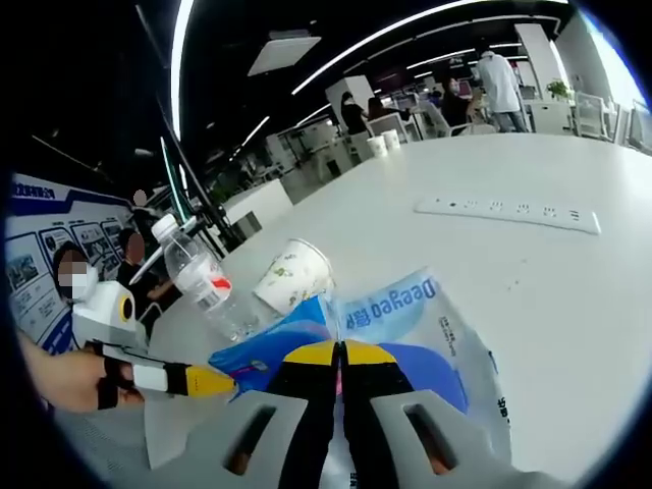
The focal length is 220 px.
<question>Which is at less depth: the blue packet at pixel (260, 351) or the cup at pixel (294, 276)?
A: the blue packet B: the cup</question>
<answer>A</answer>
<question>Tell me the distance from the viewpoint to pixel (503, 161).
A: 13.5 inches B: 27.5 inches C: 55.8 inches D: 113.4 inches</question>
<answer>A</answer>
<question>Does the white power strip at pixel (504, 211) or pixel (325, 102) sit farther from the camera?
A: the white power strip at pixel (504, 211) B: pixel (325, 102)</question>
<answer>B</answer>
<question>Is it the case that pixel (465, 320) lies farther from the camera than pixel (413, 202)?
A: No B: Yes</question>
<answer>A</answer>
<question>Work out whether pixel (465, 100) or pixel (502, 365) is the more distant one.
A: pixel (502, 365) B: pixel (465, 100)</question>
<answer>B</answer>
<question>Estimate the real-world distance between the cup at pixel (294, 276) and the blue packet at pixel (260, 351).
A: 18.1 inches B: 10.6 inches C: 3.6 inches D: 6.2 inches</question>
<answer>C</answer>
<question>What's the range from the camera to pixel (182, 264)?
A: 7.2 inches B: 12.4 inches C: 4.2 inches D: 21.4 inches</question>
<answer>A</answer>
